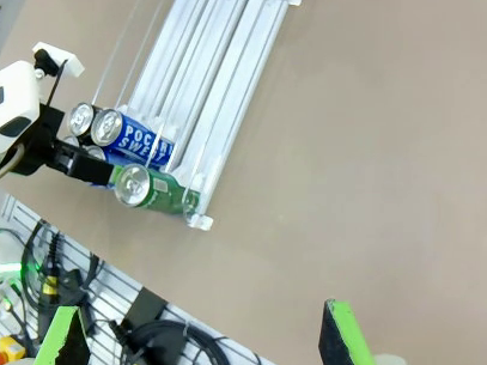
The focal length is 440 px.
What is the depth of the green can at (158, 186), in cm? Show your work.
Physical size ≈ 4.6 cm
Endpoints: (151, 208), (163, 173)
Apparent size = √((163 - 151)² + (208 - 173)²) = 37 px
Depth = focal length · physical size / apparent size = 440 · 4.6 / 37 = 54.7 cm
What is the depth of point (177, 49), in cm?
69.9
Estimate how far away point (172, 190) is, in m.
0.56
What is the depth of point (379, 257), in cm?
50.5
